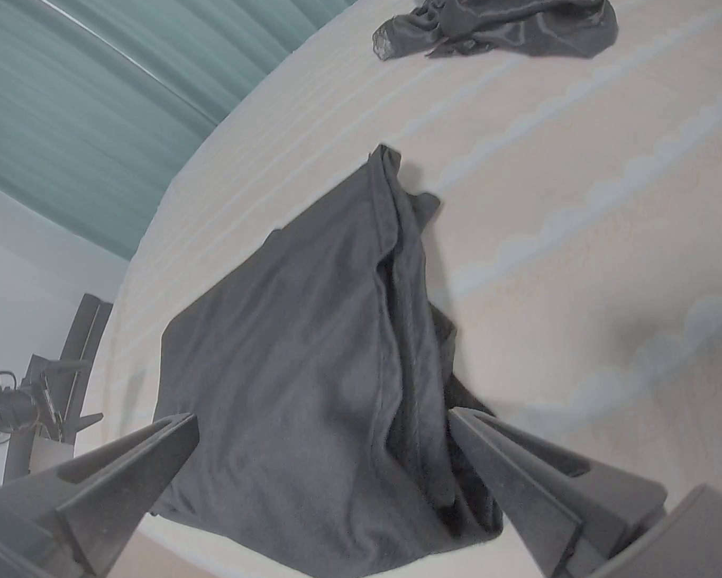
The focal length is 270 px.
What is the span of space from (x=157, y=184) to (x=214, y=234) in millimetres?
1774

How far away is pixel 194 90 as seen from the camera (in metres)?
1.143

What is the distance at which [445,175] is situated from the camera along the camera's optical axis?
0.594ft

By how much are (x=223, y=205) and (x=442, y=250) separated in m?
0.402

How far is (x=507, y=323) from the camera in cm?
12.3

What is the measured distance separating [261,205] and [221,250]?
0.277 feet

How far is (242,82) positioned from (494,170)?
1.651m

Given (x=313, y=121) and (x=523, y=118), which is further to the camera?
(x=313, y=121)

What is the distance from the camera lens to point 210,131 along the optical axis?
4.467ft

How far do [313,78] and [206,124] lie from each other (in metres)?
1.303

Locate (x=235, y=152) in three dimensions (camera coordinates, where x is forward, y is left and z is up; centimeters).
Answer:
(55.9, 29.0, 32.6)

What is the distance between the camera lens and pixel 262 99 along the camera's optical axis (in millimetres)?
697

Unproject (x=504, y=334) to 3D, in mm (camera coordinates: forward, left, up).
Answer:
(122, -67, -21)

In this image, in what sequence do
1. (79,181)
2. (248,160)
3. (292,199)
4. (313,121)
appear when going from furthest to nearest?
(79,181)
(248,160)
(313,121)
(292,199)

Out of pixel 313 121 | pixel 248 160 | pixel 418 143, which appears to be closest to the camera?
pixel 418 143

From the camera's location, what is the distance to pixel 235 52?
105.1 centimetres

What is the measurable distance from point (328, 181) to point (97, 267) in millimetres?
2684

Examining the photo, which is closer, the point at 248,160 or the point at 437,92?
the point at 437,92

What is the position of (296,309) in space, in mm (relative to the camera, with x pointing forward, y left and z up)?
(167, 40, -13)

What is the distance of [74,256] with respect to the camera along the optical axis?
155.0cm

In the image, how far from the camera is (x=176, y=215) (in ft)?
2.202

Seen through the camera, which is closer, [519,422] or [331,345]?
[519,422]

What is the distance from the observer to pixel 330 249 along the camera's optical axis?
0.561 ft
